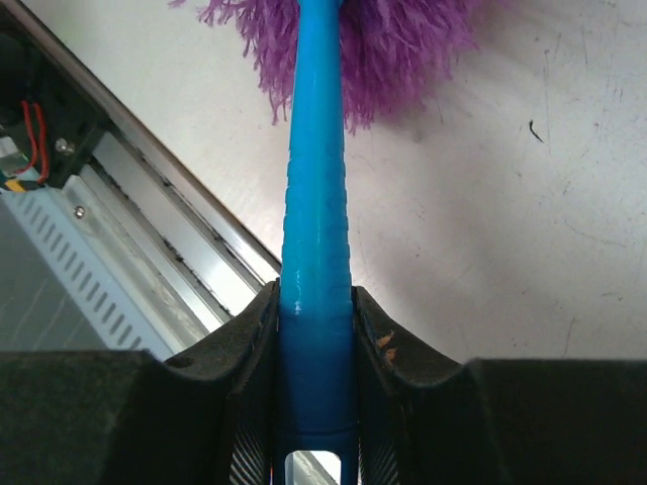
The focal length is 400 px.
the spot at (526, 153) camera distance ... 0.188 meters.
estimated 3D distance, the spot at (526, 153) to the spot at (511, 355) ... 0.095 meters.
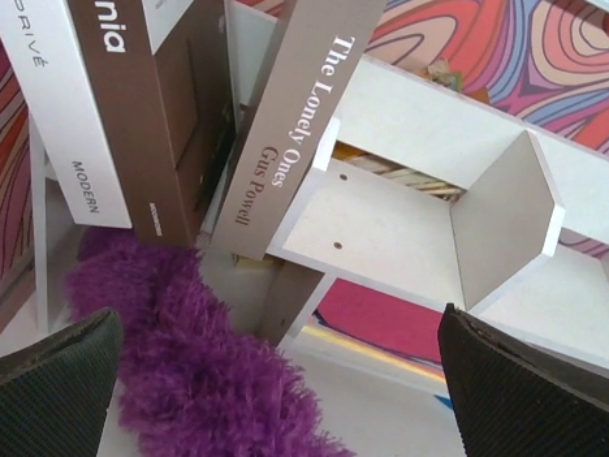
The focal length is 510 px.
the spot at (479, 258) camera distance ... 0.460 meters.
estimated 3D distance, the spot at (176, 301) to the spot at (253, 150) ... 0.159 meters.
